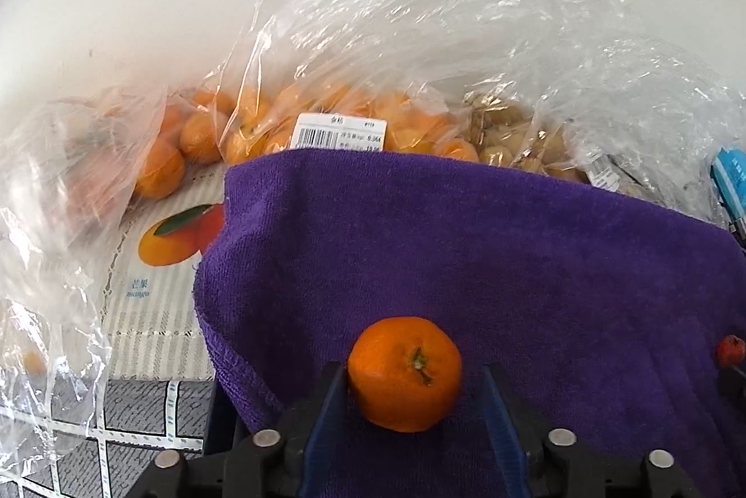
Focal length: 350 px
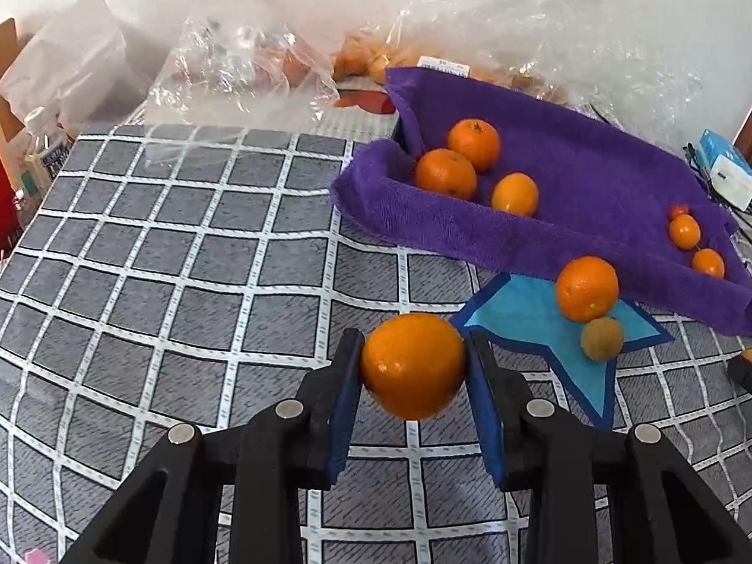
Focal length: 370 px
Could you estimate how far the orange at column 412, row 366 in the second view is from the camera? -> Roughly 3.8 inches from the viewpoint.
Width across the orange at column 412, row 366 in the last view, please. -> Somewhere near 1.2 inches.
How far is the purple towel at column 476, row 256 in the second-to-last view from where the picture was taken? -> 7.1 inches or so.
